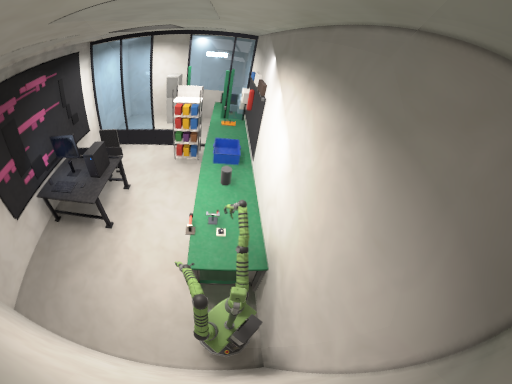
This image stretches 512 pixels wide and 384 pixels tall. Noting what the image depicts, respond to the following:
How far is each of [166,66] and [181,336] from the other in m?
7.081

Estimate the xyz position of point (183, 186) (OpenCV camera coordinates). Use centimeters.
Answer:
(-146.6, -11.1, 382.7)

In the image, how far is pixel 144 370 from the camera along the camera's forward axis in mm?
950

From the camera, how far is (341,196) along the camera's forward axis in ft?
2.828

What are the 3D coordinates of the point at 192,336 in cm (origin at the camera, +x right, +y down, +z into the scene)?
(-78.6, 178.9, 191.2)

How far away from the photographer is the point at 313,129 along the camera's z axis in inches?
45.80

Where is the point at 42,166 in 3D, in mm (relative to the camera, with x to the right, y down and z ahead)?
(-3881, -464, 2064)

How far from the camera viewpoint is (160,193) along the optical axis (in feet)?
11.703

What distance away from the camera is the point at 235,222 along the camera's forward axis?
234.1 cm

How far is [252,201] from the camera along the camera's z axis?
2654mm

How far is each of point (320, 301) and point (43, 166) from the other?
4.522 m

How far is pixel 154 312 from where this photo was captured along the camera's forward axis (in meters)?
2.013

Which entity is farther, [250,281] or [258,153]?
[258,153]

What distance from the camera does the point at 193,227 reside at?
7.073 feet

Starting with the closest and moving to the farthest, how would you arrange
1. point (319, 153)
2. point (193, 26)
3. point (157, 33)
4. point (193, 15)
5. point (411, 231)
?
1. point (411, 231)
2. point (319, 153)
3. point (193, 15)
4. point (193, 26)
5. point (157, 33)

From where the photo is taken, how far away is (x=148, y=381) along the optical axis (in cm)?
59.8

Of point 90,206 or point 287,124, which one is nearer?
point 287,124

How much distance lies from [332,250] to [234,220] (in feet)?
5.243

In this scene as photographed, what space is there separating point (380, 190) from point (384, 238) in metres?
0.172

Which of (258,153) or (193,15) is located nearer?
(193,15)

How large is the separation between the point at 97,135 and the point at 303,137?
219.73 inches

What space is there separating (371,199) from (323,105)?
64.9cm

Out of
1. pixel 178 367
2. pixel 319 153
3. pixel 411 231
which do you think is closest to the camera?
pixel 411 231
